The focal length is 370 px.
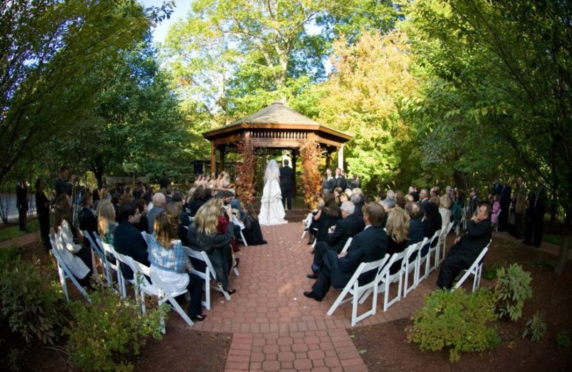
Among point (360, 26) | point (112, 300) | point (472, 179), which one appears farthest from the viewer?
point (360, 26)

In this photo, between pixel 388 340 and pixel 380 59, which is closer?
pixel 388 340

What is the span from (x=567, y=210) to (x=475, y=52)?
274 cm

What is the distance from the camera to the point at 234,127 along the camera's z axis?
13461 millimetres

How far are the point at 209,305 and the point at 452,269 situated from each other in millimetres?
3538

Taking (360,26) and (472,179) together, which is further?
(360,26)

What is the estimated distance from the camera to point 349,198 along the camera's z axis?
882cm

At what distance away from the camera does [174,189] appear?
9.79 meters

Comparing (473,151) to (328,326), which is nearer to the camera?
(328,326)

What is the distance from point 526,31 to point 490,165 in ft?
14.4

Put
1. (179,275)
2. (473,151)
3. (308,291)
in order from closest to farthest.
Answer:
(179,275) < (308,291) < (473,151)

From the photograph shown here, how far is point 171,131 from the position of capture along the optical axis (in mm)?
17266

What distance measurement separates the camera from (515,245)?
876cm

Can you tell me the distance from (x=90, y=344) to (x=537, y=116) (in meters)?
5.59

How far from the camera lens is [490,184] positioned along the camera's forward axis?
14.9 m

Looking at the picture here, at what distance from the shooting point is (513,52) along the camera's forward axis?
5.41 m

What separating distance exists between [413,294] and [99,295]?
4.39 metres

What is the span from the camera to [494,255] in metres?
7.78

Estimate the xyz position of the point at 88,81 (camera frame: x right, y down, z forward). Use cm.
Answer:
(-306, -162, 575)

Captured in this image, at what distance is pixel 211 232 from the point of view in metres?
5.12

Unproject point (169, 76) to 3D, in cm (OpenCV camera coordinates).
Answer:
(-581, -542, 1847)

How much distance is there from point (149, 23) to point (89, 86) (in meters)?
1.30

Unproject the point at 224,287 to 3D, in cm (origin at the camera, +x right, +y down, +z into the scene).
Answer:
(-90, 150, 546)
